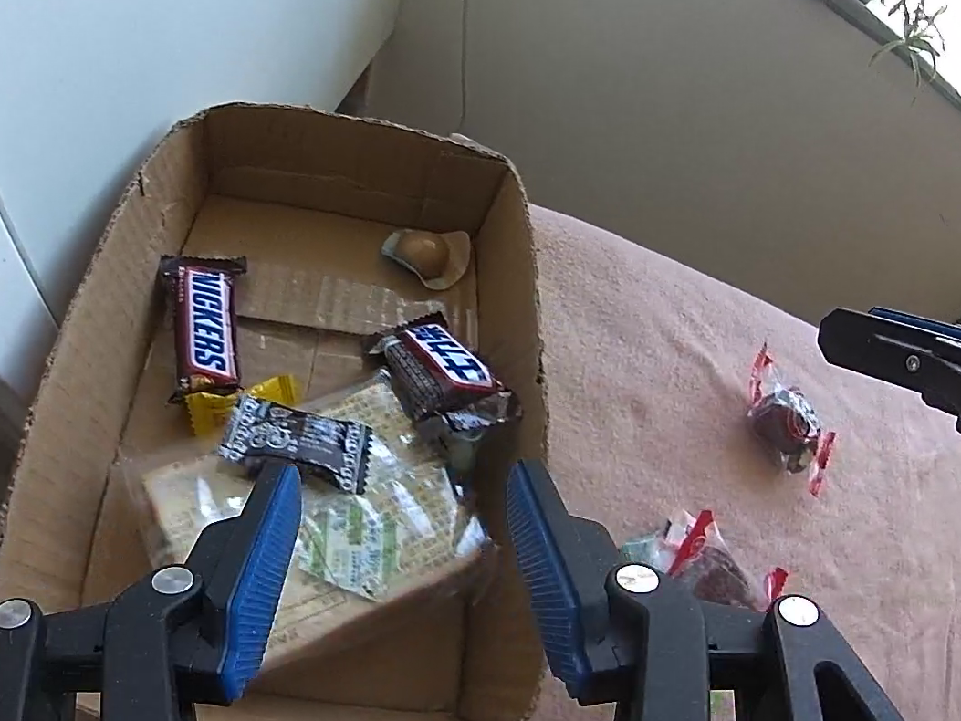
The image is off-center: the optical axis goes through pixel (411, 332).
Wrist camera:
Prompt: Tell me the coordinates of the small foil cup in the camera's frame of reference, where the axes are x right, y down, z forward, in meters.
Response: (0.010, -0.036, 0.280)

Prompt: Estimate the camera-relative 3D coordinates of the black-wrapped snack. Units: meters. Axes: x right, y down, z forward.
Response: (-0.037, 0.038, 0.187)

